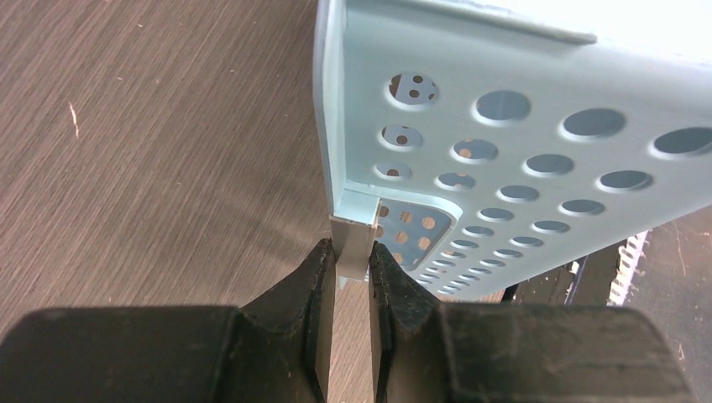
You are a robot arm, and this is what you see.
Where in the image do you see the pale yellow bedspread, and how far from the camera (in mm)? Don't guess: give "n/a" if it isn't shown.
n/a

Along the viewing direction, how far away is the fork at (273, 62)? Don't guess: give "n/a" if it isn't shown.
n/a

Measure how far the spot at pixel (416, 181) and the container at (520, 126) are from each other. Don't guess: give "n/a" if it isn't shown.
40 mm

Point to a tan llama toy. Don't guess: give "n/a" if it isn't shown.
n/a

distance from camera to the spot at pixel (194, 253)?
267 mm

